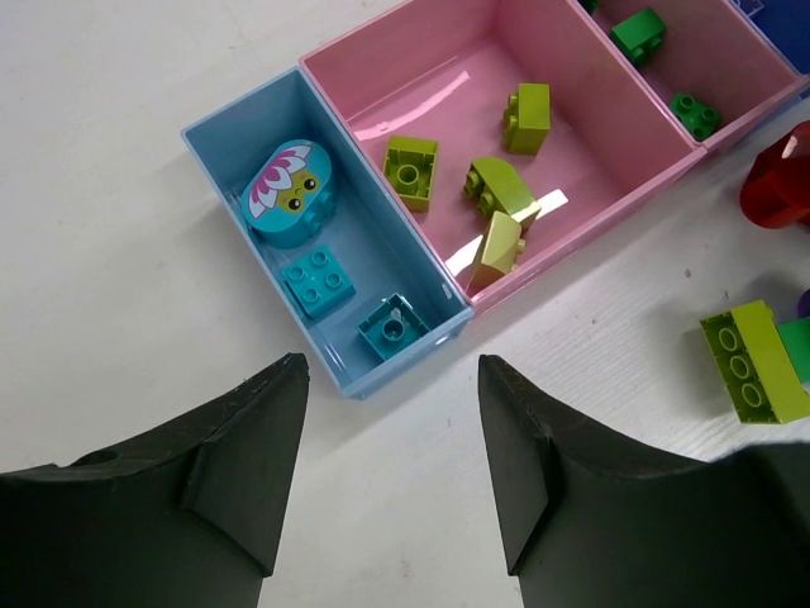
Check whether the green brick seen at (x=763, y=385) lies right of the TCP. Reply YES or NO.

YES

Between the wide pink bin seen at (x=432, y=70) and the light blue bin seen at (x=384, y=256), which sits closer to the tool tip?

The light blue bin is the nearer one.

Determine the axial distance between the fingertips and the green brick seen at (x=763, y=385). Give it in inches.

Around 1.9 in to go.

